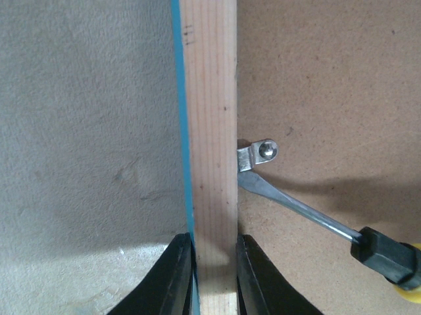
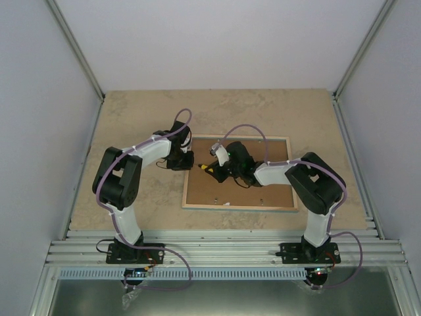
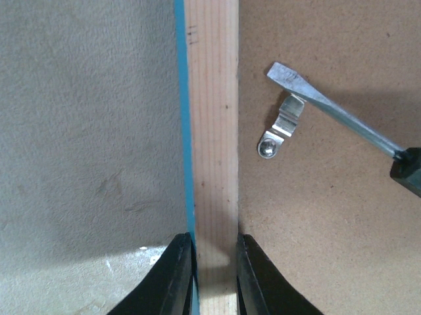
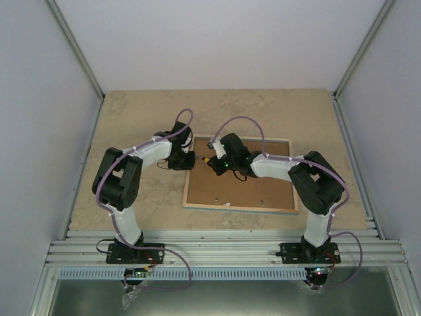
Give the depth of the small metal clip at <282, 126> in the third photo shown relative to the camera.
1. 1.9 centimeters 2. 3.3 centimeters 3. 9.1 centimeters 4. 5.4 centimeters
3
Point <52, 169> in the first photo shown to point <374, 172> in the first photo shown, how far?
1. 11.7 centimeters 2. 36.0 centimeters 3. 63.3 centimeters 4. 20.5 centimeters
1
